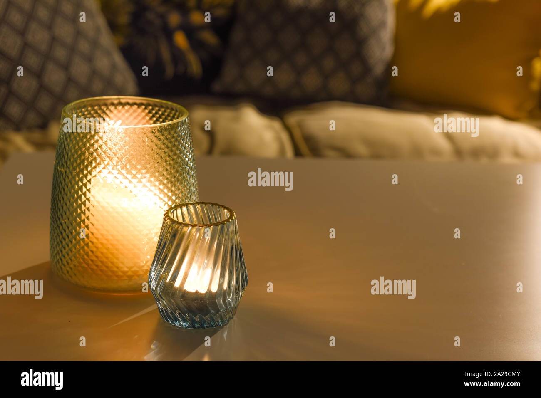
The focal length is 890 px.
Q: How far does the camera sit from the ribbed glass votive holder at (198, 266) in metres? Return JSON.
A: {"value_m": 0.544}
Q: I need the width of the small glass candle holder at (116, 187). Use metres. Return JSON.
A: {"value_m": 0.095}
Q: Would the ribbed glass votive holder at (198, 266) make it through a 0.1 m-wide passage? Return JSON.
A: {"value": true}
